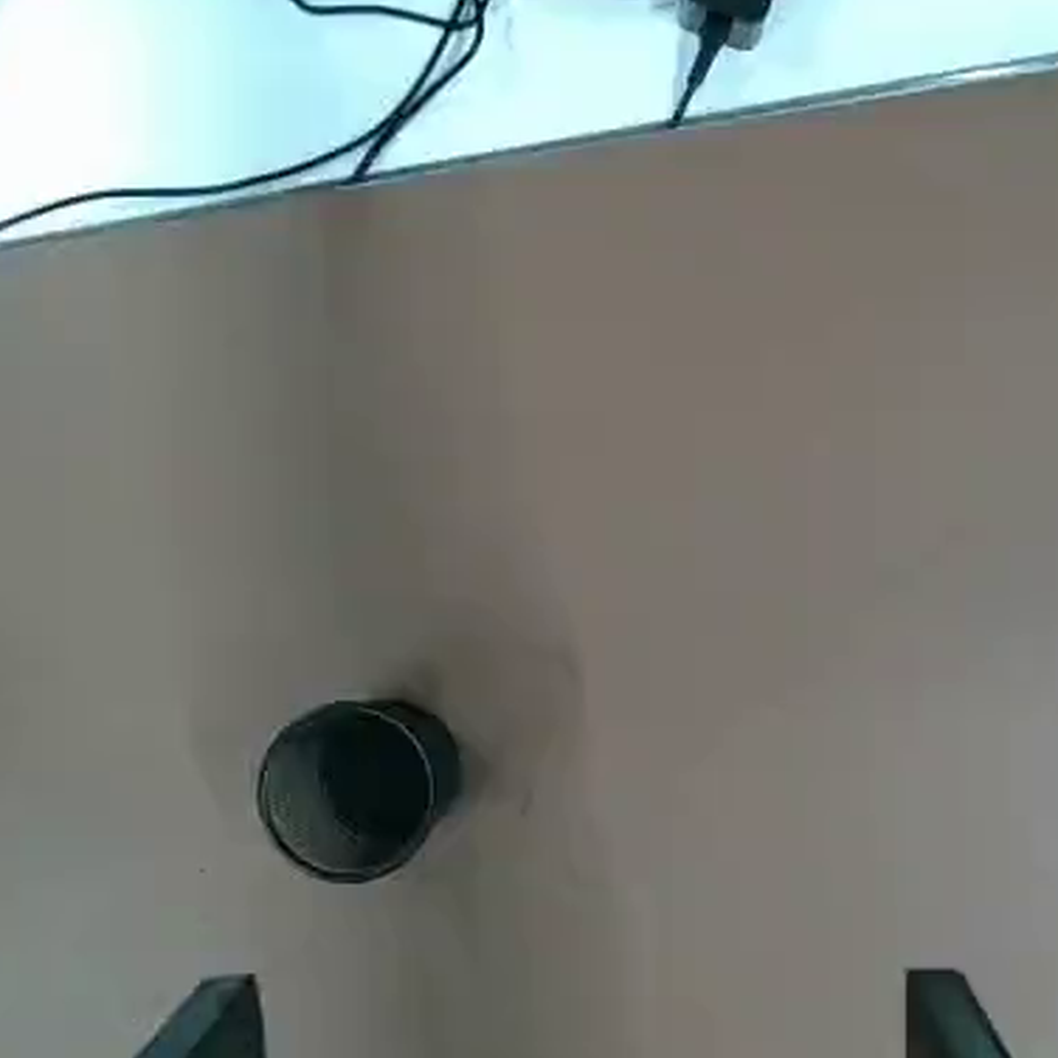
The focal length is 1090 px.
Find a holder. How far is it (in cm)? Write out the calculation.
Position in the image: (355, 792)
Endpoints: (285, 853), (426, 712)
Size in the image = √((426 − 285)² + (853 − 712)²) = 199 px
True size ≈ 10.4 cm
Depth = focal length × true size ÷ size in the image = 1090 × 10.4 ÷ 199 = 57.0 cm
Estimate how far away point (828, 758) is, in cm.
63.7
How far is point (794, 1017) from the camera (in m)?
0.629
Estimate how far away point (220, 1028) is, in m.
0.128
